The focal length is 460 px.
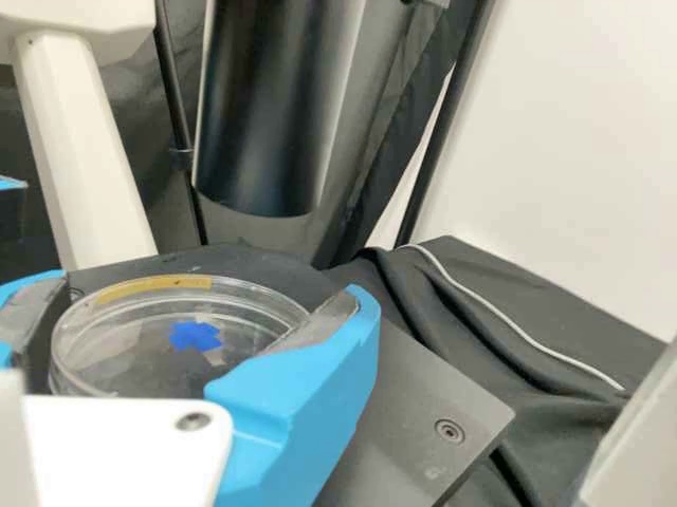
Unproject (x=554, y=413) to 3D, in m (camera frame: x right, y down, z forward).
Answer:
(0.234, 0.178, 0.514)

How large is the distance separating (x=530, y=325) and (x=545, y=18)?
548 mm

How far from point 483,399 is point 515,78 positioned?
2.687 ft

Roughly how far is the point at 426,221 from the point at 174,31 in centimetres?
63.2

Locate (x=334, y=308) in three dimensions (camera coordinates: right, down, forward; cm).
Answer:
(-0.2, 1.3, 11.0)

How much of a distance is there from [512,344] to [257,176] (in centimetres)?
58.4

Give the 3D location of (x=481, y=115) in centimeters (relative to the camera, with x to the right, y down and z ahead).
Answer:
(28.0, -27.9, 93.6)

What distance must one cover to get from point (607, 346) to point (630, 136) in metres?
0.354

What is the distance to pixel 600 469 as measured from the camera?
0.085 metres

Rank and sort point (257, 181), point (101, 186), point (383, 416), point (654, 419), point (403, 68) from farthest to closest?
point (403, 68) → point (101, 186) → point (383, 416) → point (257, 181) → point (654, 419)

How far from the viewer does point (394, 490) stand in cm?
16.3

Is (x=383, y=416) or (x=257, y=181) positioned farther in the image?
(x=383, y=416)

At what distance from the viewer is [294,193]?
0.482ft

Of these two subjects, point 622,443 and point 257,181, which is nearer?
point 622,443

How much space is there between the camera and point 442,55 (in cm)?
89.9

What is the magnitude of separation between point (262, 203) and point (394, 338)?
131mm

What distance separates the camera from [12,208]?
179 mm

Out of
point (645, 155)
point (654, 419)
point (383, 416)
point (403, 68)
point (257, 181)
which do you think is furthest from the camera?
point (403, 68)

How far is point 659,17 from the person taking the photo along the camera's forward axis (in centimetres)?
72.4

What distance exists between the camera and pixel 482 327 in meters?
0.660

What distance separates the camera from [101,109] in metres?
0.270

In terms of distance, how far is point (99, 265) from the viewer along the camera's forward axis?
0.777 feet
